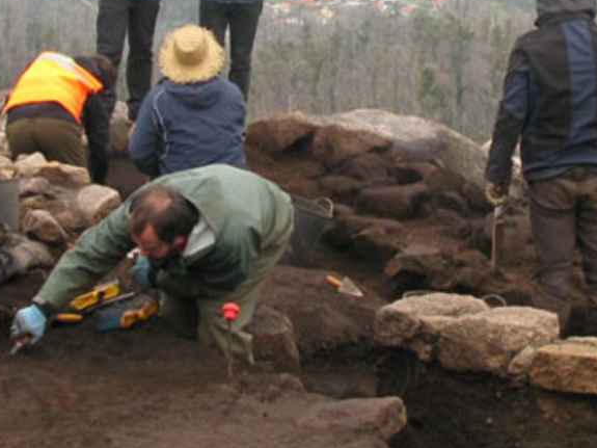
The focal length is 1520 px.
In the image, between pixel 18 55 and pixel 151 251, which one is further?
pixel 18 55

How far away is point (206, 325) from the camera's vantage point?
881 cm

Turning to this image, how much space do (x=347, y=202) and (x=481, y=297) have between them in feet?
8.36

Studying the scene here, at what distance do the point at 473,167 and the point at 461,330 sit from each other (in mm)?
6402

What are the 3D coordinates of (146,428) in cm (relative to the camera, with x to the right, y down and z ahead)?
(-77, 104, 790)

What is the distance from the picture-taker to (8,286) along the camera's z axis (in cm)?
986

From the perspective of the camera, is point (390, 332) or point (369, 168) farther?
point (369, 168)

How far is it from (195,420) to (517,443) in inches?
80.7

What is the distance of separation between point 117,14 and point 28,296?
4.20m

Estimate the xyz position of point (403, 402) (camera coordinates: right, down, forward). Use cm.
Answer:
(61, 104, 893)

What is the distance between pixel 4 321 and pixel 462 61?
5725 centimetres

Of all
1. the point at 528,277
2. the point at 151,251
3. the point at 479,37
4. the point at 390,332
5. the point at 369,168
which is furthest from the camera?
the point at 479,37

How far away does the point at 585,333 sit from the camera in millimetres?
10450

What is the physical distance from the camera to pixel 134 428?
7886mm

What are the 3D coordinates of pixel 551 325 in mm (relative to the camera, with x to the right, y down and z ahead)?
(1523, 612, 9114)

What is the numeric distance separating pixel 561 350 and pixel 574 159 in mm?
1485

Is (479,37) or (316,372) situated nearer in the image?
(316,372)

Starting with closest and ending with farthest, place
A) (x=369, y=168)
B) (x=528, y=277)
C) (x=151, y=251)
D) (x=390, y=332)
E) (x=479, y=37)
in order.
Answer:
(x=151, y=251) → (x=390, y=332) → (x=528, y=277) → (x=369, y=168) → (x=479, y=37)

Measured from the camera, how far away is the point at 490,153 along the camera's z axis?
32.5 ft

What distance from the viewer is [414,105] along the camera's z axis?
61.8 meters

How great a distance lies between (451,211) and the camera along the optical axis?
13.1 metres

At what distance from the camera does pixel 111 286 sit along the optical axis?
9.17 m

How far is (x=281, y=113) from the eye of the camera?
14.6 meters
